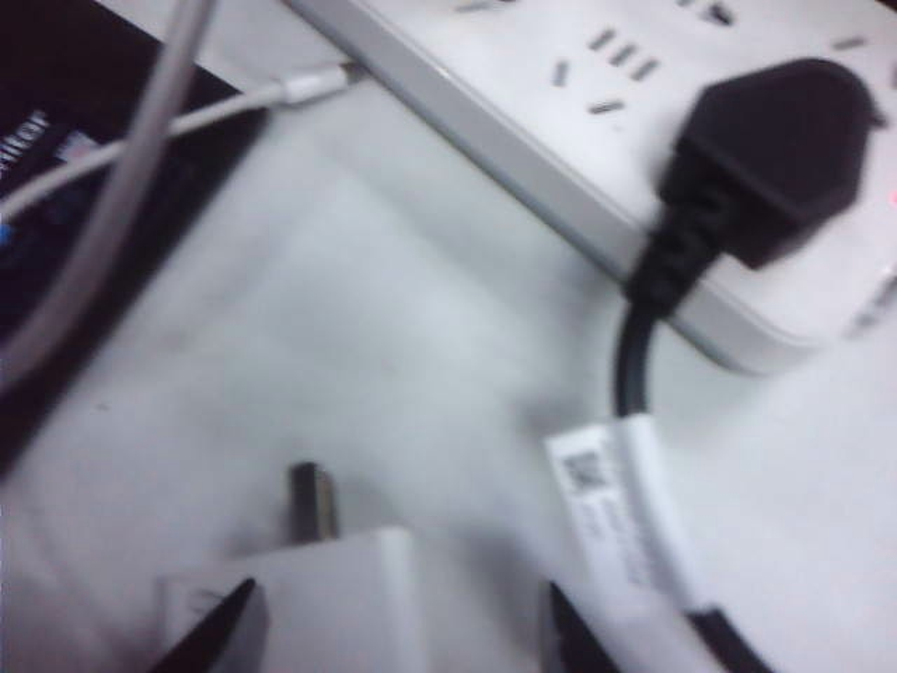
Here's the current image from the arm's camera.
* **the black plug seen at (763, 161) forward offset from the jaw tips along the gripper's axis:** 0.048 m
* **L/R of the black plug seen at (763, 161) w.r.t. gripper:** right
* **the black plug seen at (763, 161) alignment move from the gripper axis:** right by 0.061 m / up by 0.052 m
